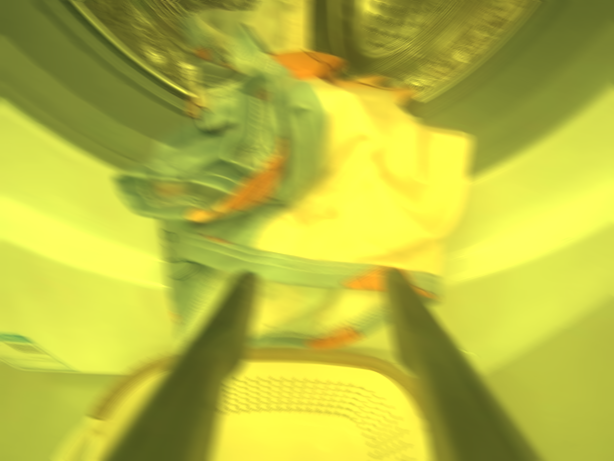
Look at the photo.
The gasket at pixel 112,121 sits 15.4 centimeters from the camera.
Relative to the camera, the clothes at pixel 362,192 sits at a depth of 13.7 centimeters.
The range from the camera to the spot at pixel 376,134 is 12.6 centimeters.
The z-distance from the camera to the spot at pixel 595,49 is 12.2 centimeters.
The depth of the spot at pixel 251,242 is 14.4 centimeters.
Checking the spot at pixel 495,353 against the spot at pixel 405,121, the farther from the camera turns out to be the spot at pixel 495,353.
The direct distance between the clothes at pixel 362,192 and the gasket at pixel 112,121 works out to 12.5 centimeters.
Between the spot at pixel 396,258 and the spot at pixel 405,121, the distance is 6.6 centimeters.
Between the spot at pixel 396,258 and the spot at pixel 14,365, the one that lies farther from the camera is the spot at pixel 14,365.
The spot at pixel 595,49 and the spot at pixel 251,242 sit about 17.7 centimeters from each other.
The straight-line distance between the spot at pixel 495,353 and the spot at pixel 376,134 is 33.7 centimeters.
